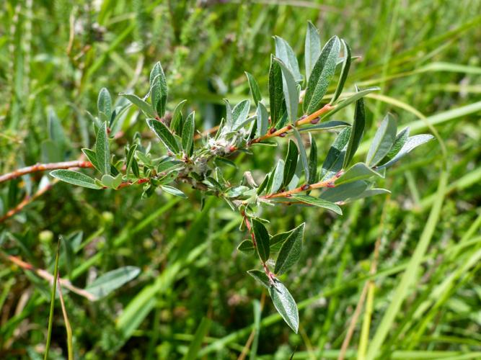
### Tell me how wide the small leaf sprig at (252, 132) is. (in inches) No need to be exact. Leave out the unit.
4

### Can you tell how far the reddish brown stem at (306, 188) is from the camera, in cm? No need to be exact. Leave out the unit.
22

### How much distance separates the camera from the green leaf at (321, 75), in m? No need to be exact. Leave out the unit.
0.22

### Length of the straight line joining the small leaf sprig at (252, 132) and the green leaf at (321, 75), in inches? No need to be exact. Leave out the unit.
1

